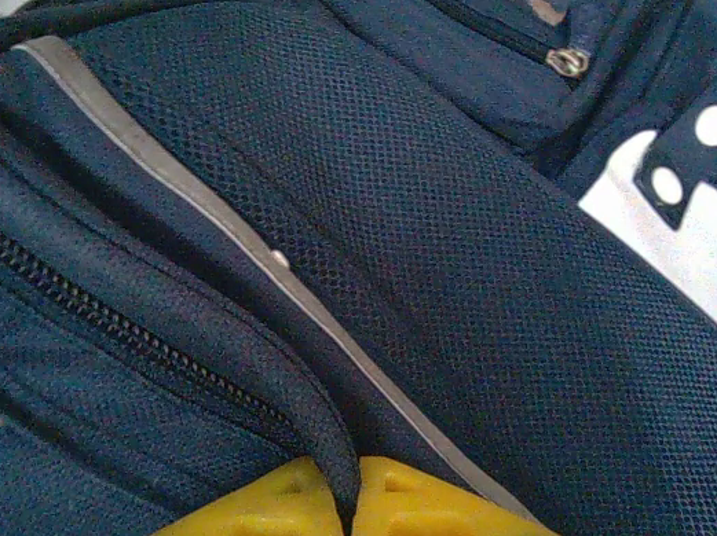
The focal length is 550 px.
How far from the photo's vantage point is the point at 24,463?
0.272ft

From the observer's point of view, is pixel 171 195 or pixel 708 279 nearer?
pixel 171 195

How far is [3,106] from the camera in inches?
3.28

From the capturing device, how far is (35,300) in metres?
0.081

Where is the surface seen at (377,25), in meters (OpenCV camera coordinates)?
(0.006, -0.079, 0.179)

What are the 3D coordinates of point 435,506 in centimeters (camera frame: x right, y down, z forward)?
(1.0, 3.2, 7.1)

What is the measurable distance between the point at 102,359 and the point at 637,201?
0.573ft

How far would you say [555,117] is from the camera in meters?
0.181

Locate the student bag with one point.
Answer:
[472,268]

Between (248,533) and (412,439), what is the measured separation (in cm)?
3.5

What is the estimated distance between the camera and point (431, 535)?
7.0 centimetres

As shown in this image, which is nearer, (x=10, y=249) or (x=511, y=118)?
(x=10, y=249)

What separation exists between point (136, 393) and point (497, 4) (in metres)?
0.181

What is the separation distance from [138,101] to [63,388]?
0.050 metres

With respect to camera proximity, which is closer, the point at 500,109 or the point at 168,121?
the point at 168,121

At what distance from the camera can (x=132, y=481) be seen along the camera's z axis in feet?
0.282

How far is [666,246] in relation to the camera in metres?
0.186

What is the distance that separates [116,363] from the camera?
83mm
